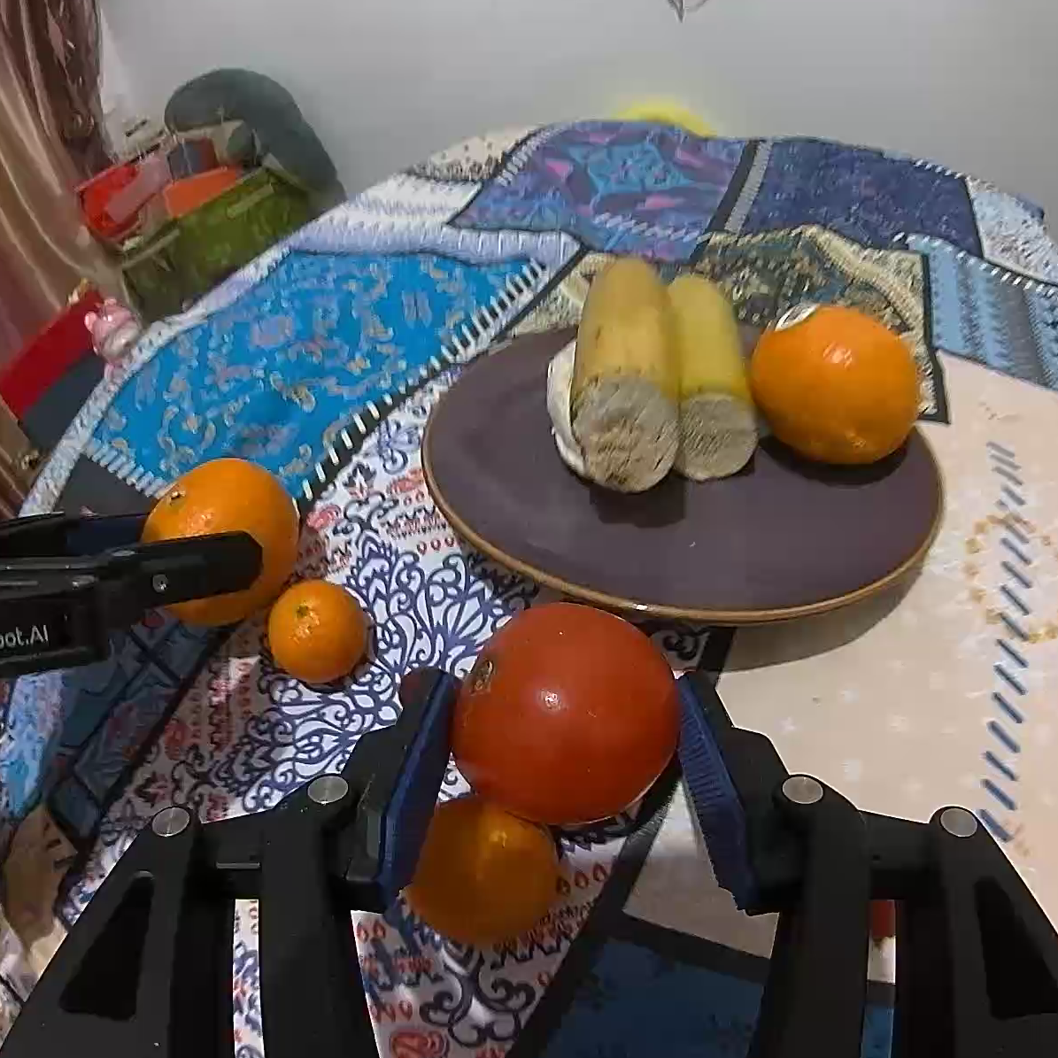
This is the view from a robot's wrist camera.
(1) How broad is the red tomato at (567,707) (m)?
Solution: The width across the red tomato at (567,707) works out to 0.044 m.
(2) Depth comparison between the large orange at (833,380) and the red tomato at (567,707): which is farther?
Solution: Given the large orange at (833,380) and the red tomato at (567,707), the farther one from the lens is the large orange.
